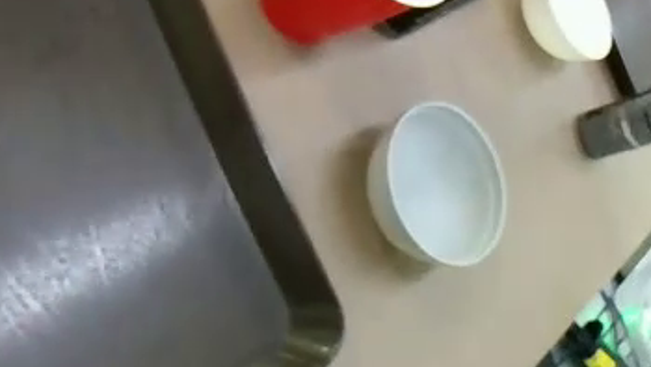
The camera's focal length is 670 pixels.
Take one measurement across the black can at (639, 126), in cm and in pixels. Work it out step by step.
True span ≈ 4.4 cm
Edge pixels: (630, 99), (645, 143)
Span in pixels = sqrt((645 - 630)^2 + (143 - 99)^2) = 46 px
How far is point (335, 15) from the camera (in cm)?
39.8
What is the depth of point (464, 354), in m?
0.522
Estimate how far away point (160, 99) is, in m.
0.372
